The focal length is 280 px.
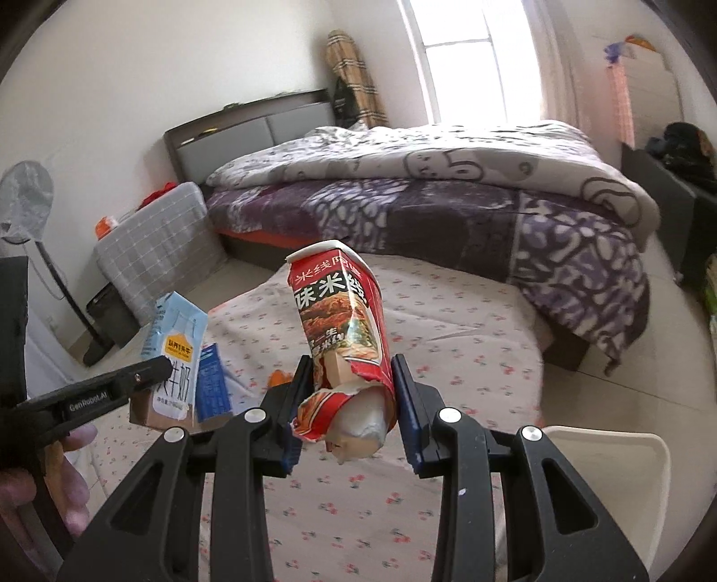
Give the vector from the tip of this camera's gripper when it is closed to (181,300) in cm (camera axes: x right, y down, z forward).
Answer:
(-15.4, -3.3, 8.3)

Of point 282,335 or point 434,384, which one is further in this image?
point 282,335

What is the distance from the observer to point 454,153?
1.803 feet

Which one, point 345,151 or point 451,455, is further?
point 345,151

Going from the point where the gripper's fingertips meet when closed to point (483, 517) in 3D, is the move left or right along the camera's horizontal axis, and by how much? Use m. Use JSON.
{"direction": "right", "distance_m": 0.026}

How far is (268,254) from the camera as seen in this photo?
114.1cm

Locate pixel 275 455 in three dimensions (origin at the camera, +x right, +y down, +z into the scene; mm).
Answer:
(-20, 42, 63)

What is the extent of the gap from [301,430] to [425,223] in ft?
1.628

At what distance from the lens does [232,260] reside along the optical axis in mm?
1453

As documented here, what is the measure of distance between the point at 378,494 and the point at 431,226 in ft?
1.484

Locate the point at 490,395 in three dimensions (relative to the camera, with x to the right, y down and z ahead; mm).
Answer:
(155, 112, 269)

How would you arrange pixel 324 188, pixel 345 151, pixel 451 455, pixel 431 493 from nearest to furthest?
pixel 451 455 → pixel 431 493 → pixel 324 188 → pixel 345 151

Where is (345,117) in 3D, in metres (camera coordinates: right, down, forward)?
(-0.065, -1.623, 2.119)

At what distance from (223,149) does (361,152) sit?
4.127 feet

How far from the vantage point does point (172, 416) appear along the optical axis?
0.164 metres

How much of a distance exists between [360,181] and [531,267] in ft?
1.752

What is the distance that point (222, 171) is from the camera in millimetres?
1446

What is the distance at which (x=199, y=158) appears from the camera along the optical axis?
141.9cm

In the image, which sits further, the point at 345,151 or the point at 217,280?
the point at 217,280

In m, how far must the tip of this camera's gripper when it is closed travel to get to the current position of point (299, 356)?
0.283

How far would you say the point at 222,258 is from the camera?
56.29 inches

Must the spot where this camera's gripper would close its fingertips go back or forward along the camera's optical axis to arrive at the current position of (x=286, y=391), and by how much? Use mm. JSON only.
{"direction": "back", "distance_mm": 39}

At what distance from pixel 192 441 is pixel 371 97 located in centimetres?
296.1

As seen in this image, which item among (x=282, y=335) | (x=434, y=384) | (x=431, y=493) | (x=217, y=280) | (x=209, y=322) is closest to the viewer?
(x=431, y=493)

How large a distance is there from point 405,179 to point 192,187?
3.759ft

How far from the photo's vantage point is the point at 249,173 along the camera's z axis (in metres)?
1.290

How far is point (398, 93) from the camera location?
2.147 metres
